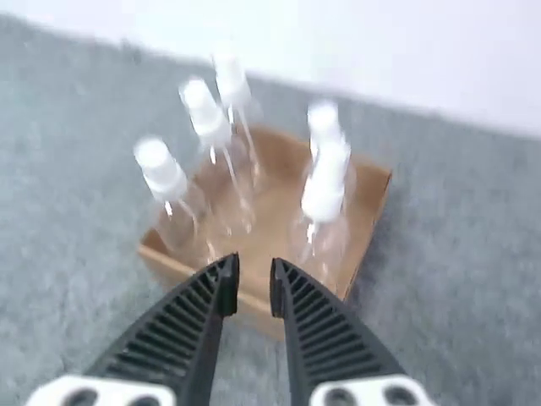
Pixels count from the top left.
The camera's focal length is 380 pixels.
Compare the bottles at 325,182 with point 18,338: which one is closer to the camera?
bottles at 325,182

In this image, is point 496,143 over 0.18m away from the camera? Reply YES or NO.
YES.

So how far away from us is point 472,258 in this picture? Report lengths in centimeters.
34.1

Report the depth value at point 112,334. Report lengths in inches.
12.1

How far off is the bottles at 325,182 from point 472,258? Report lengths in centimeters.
18.7

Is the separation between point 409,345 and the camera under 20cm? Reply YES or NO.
NO.

